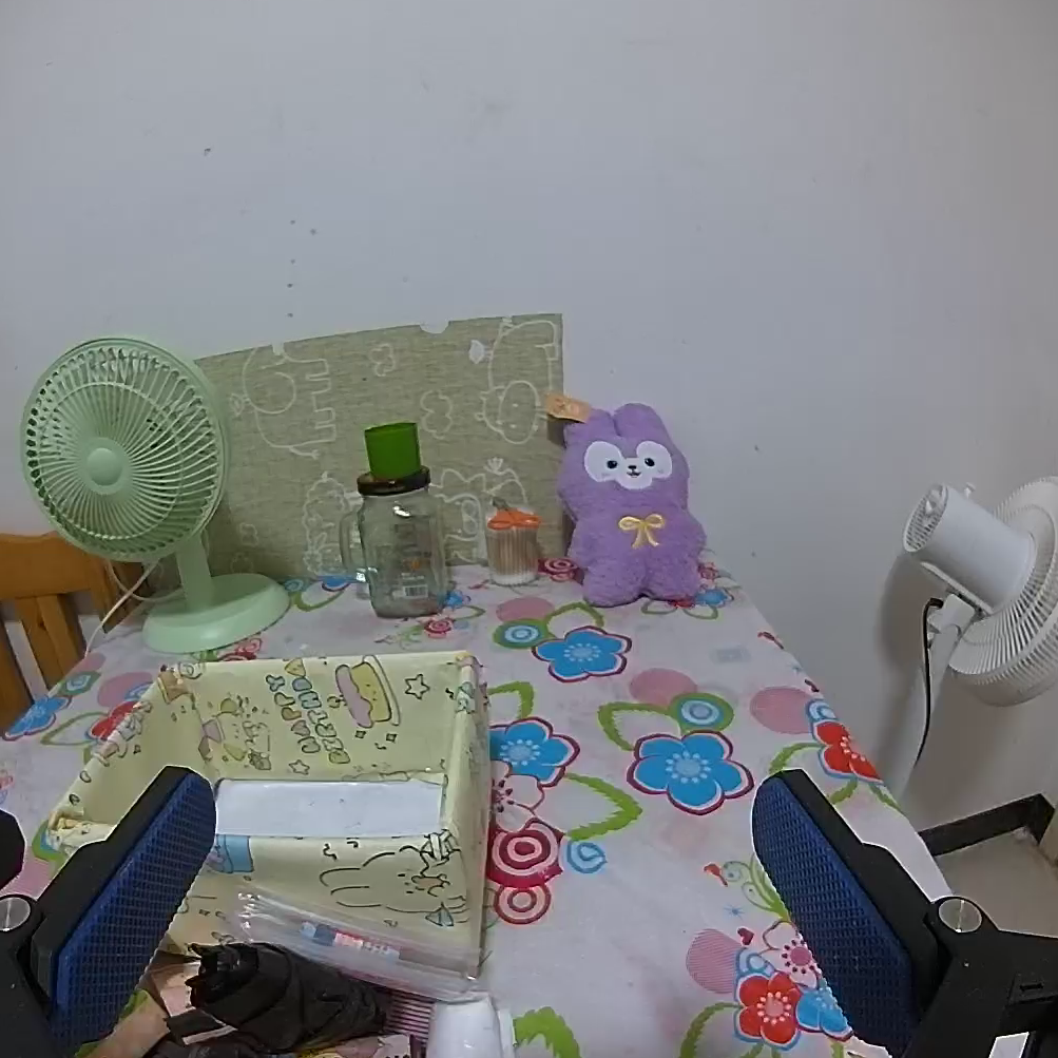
Which way across the photo must the white floor fan be dragged so that it reaches the purple plush? Answer right or left.
left
Direction check: does moving the white floor fan to the small jar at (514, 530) mean going left or right in the image?
left
In this gripper camera view, is the purple plush narrow enough to fit between fingers that open to 6 cm?
no
